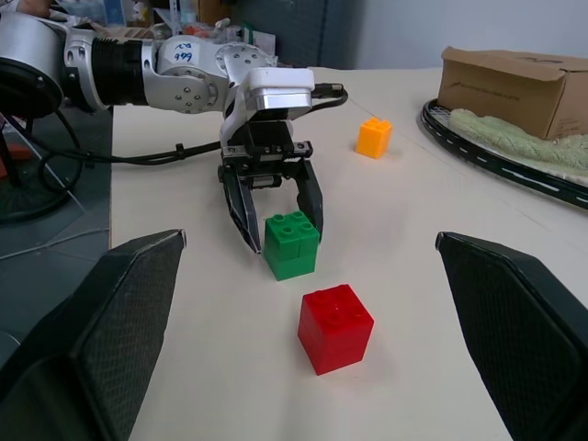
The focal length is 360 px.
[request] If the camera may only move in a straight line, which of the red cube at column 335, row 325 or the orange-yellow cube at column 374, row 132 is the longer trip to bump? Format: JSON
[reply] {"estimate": "the orange-yellow cube"}
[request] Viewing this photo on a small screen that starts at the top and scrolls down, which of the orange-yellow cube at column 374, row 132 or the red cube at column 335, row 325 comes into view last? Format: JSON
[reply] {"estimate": "the red cube"}
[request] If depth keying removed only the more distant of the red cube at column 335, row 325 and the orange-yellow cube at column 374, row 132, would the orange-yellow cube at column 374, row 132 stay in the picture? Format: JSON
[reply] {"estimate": "no"}
